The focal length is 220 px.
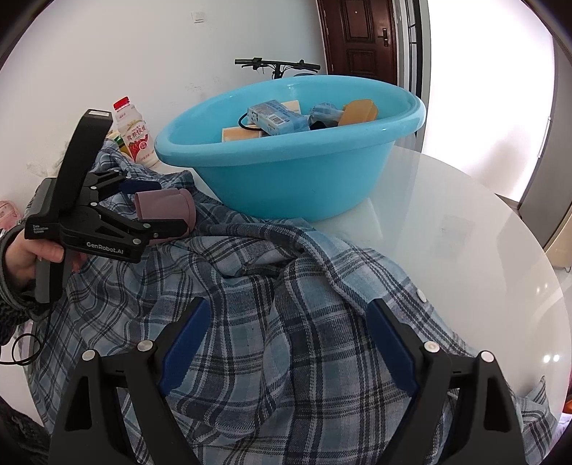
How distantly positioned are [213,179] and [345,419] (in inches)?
8.71

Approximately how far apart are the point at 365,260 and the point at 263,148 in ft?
0.344

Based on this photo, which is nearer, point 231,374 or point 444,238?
point 231,374

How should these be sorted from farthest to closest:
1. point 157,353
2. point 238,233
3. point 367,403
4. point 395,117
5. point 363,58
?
point 363,58, point 238,233, point 395,117, point 367,403, point 157,353

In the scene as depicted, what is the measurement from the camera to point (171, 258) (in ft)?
0.705

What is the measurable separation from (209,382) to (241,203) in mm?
165

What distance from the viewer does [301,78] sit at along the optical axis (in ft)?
1.038

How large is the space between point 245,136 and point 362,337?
26.4 cm

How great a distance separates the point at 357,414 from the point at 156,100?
124.0 cm

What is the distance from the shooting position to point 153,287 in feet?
0.709

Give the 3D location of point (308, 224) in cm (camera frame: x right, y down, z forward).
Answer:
(2.1, -0.7, 21.6)

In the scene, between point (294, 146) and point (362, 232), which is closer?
point (294, 146)

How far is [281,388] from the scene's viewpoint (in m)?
0.118

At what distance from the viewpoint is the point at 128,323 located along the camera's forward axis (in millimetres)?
182

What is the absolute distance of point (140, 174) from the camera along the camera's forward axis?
358 mm

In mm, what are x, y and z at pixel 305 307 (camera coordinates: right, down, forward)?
(13, 51, 145)

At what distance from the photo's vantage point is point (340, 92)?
296 mm

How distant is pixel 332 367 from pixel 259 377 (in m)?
0.055

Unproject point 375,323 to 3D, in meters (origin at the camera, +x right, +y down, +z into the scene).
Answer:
(0.043, 0.044, 0.096)

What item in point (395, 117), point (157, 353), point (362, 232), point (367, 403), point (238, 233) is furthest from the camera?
point (362, 232)

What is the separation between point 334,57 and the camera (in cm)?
286.8

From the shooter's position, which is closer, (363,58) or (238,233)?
(238,233)

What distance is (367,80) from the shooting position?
0.260 metres
